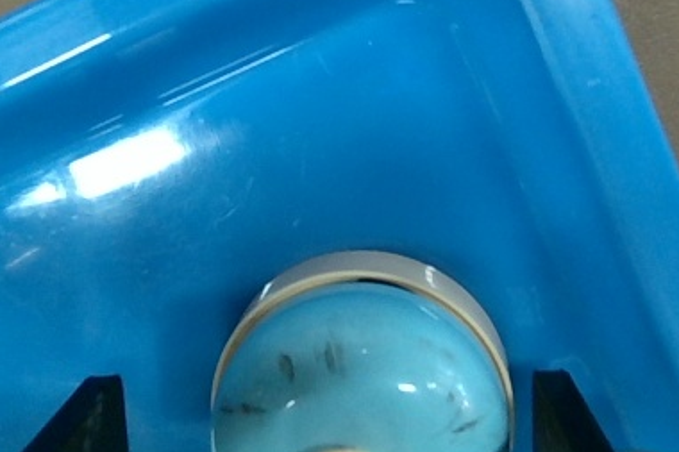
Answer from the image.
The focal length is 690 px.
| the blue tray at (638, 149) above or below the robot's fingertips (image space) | above |
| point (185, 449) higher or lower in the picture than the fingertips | lower |
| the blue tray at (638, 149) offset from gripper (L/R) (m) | 0.054 to the right |
